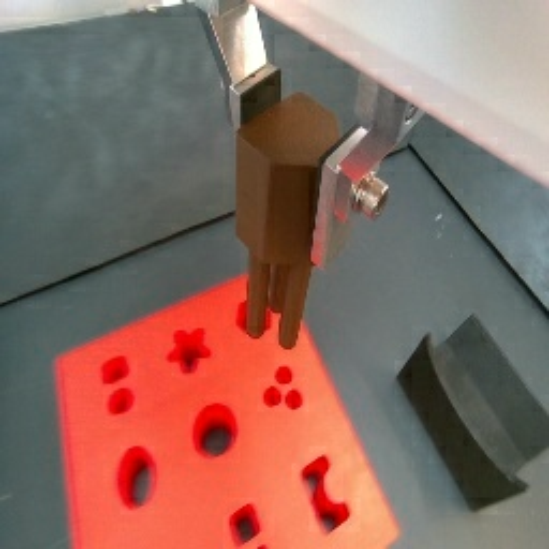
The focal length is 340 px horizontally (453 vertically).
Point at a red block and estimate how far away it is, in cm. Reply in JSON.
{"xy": [236, 438], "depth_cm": 29.0}
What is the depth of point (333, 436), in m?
0.298
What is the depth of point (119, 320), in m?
0.389
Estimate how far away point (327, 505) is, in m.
0.283
